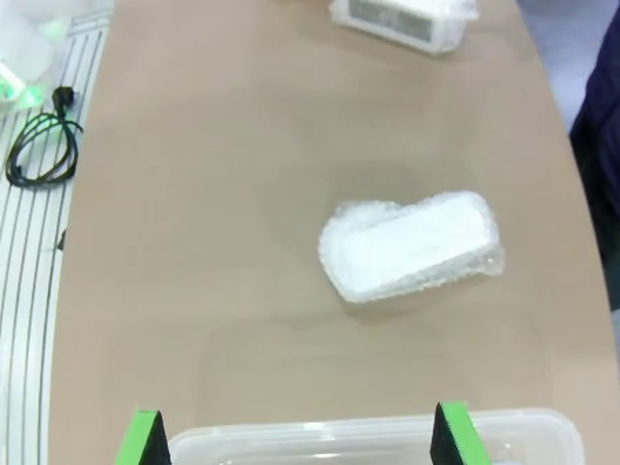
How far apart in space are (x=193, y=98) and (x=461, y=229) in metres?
0.371

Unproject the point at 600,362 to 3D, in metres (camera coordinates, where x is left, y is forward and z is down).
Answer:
(-0.291, 0.430, 0.123)

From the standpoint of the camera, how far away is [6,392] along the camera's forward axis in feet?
2.012

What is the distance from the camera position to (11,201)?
74.3 cm

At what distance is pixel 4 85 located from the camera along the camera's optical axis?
2.591 ft

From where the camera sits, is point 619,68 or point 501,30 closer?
point 619,68

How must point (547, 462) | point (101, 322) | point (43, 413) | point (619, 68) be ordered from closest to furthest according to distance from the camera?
point (547, 462)
point (101, 322)
point (619, 68)
point (43, 413)

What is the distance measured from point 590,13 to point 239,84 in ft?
6.420

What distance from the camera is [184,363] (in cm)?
47.3

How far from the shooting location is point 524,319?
456 mm

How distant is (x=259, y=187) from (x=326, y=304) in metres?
0.150

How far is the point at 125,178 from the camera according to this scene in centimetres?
56.8

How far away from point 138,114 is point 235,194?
18.7cm

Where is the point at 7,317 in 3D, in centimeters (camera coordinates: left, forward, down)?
(46.2, 66.1, 12.1)

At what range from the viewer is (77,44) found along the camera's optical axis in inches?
34.57

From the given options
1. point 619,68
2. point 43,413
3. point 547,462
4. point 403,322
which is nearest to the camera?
point 547,462

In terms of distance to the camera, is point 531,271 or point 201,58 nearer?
point 531,271

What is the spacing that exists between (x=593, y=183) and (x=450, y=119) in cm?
29.5

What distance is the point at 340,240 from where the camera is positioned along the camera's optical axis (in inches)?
16.60

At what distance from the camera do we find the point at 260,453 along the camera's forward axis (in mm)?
407

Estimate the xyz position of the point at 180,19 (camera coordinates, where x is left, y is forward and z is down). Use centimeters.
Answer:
(18.3, 66.9, -31.1)

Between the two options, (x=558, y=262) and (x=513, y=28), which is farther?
(x=513, y=28)

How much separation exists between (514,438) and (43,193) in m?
0.749
